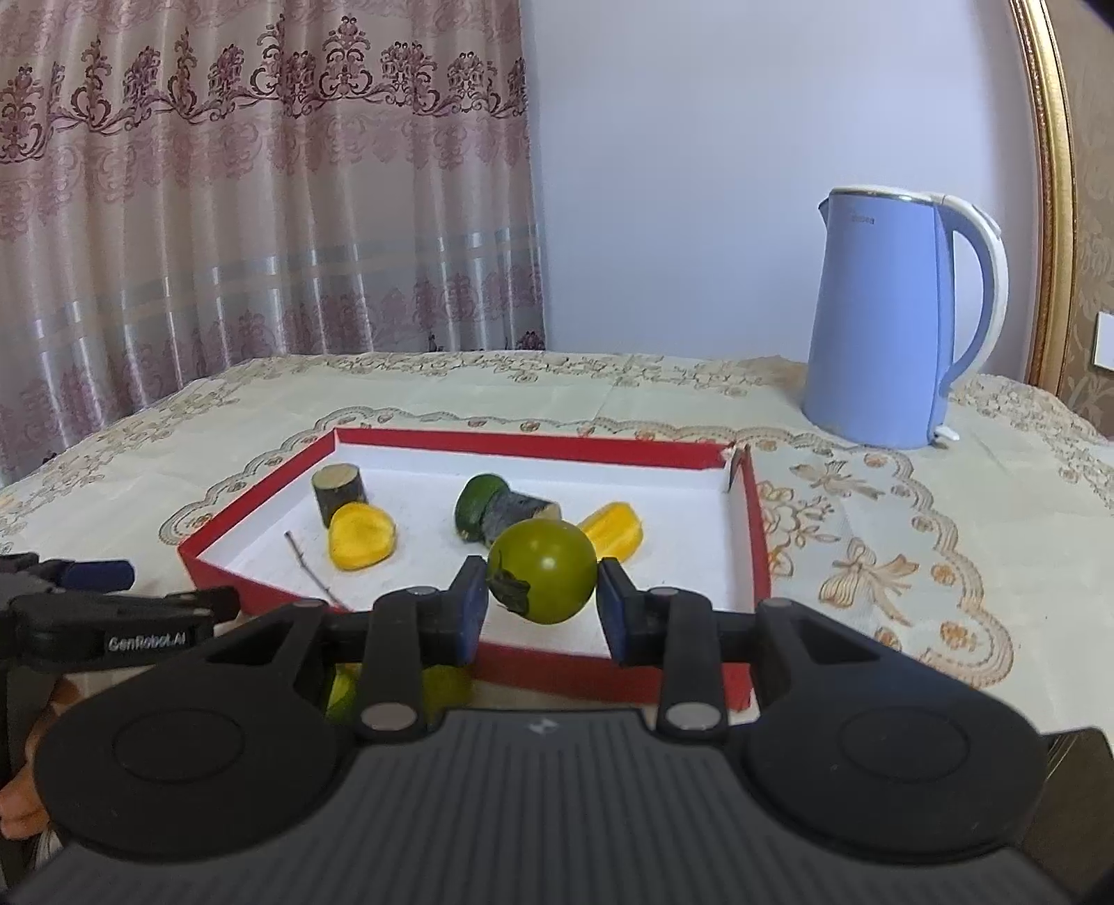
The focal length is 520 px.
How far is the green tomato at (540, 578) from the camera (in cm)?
14.6
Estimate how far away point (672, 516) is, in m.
0.325
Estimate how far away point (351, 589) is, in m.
0.274
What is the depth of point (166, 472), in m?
0.432
